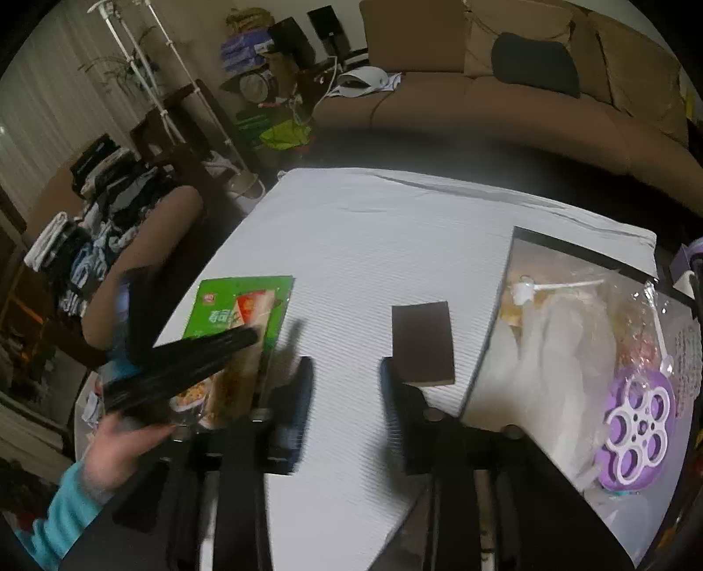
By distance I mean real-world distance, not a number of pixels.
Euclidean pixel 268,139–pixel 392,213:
1148 millimetres.
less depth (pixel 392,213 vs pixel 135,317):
Pixel 135,317.
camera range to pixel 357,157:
1019 millimetres.
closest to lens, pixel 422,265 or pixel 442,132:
Pixel 422,265.
